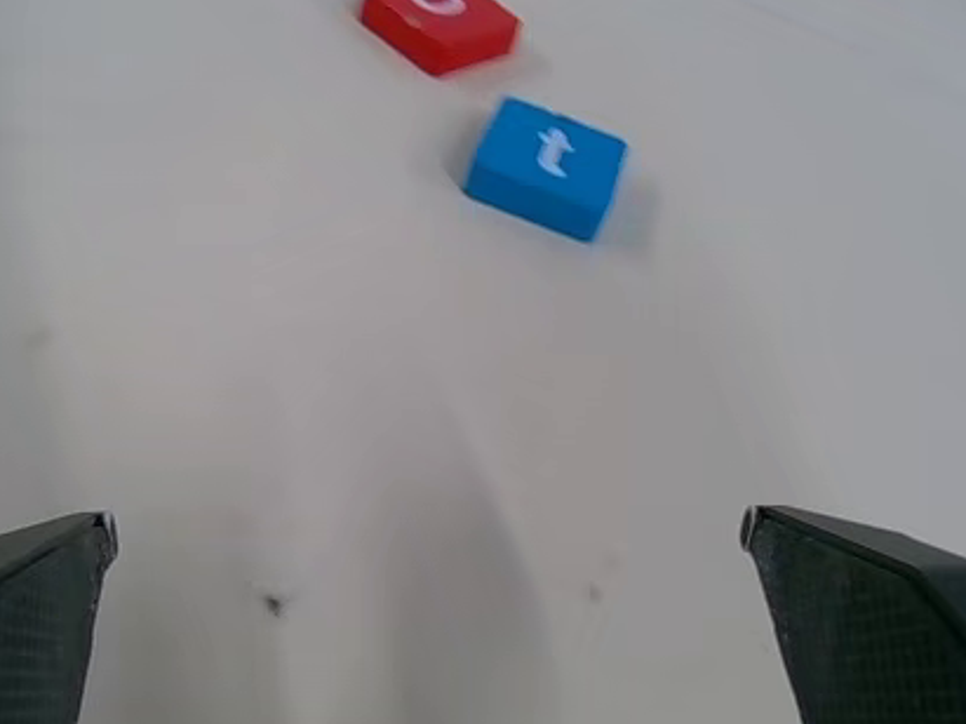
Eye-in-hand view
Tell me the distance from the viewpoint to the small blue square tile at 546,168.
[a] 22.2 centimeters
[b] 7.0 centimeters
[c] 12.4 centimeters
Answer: a
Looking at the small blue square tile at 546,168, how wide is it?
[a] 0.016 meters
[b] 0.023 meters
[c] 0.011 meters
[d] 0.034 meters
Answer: d
